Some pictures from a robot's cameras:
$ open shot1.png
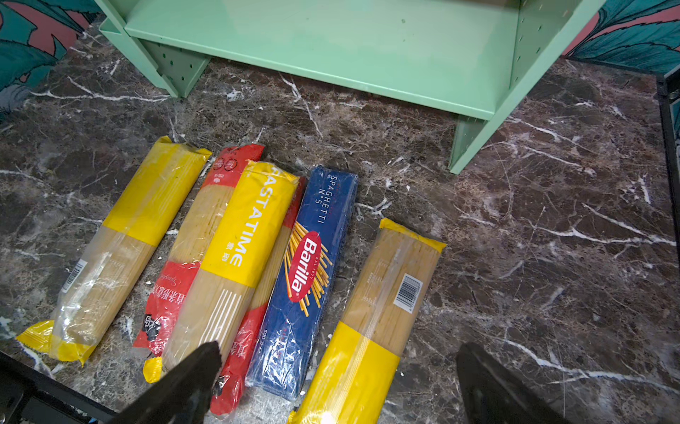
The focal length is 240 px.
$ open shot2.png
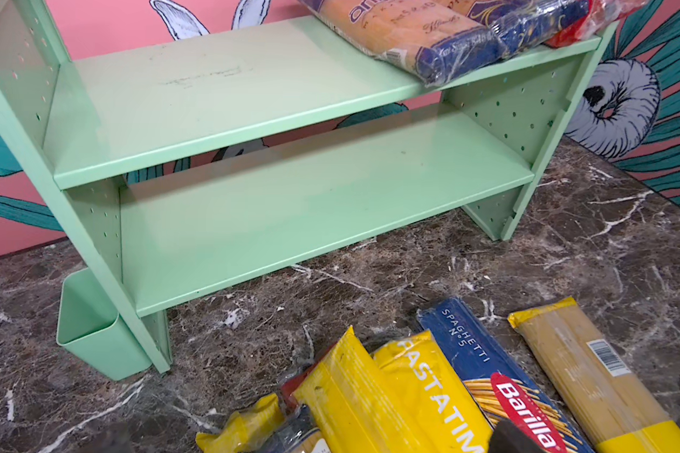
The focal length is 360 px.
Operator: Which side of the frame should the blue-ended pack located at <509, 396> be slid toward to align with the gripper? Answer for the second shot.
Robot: Left.
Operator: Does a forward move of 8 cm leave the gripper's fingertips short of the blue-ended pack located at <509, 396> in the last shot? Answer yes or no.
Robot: Yes.
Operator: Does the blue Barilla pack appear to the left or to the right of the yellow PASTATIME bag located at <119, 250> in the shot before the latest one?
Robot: Right.
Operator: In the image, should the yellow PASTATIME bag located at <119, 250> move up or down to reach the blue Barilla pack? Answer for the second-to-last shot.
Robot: Down.
